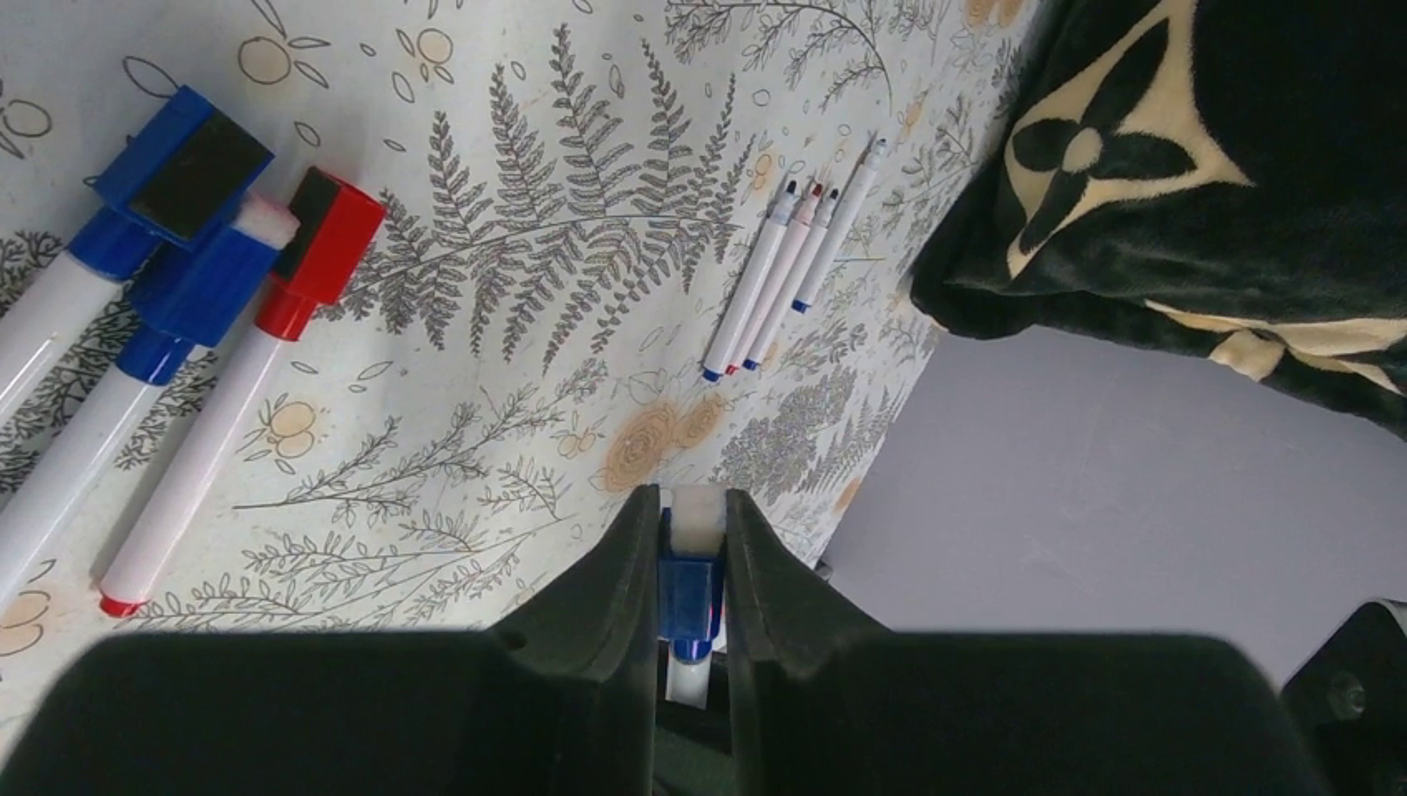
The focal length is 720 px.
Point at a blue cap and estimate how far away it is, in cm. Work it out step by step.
Position in the image: (193, 291)
Opposite edges: (132, 375), (238, 228)
Span in the image = √((238 - 132)² + (375 - 228)²) = 181 px
Actual span ≈ 3.3 cm
Distance from the camera = focal length · actual span / span in the image = 720 · 3.3 / 181 = 13.1 cm
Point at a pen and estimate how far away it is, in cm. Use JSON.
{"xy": [339, 214], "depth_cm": 13.8}
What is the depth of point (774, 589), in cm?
8.8
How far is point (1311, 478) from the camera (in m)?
0.514
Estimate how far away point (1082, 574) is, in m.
0.616
